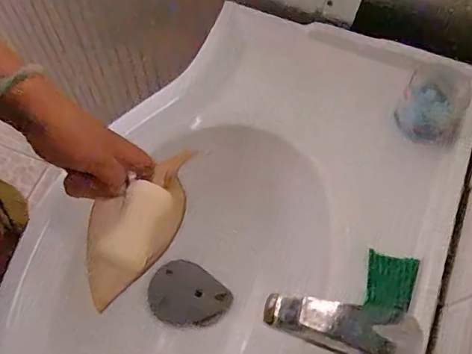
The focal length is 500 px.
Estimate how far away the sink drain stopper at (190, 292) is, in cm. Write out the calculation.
Edge pixels: (147, 296), (233, 296)
Actual size: about 12.4 cm
Size in the image = 233 - 147 = 86 px
Depth = focal length * actual size / size in the image = 500 * 12.4 / 86 = 72.1 cm
